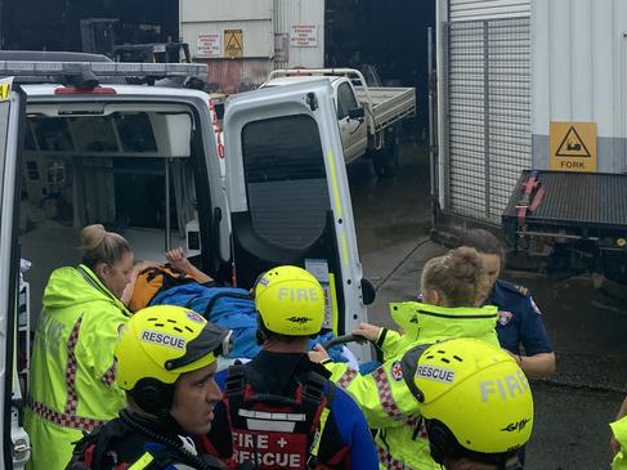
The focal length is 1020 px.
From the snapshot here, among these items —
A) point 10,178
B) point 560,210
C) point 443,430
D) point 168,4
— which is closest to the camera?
point 443,430

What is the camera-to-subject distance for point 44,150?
5.92 metres

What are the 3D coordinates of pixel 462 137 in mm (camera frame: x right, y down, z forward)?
(1653, -1083, 11254)

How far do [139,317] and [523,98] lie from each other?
808cm

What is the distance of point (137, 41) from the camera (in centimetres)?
2427

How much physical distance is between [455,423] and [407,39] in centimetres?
2411

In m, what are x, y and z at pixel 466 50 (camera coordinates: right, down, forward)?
(1.66, -1.99, 11.01)

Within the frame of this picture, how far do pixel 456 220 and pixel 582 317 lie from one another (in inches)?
106

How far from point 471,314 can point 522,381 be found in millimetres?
1166

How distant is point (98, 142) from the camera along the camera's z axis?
5.72 metres

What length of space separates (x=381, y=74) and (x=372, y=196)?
9.63 meters

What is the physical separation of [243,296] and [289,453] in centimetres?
159

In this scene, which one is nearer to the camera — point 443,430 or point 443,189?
point 443,430

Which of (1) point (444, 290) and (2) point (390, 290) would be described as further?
(2) point (390, 290)

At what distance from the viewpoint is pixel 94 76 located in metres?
4.52

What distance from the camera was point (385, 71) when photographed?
25403mm

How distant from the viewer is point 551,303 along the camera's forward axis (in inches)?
379

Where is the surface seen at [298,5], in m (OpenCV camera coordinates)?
(-0.30, -4.39, 19.56)

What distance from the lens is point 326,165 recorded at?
15.5ft

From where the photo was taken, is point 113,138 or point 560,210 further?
point 560,210

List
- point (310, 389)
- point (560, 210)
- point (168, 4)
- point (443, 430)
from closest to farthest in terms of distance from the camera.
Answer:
1. point (443, 430)
2. point (310, 389)
3. point (560, 210)
4. point (168, 4)

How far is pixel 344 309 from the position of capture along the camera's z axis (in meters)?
4.76

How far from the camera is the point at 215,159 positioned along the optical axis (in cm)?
523
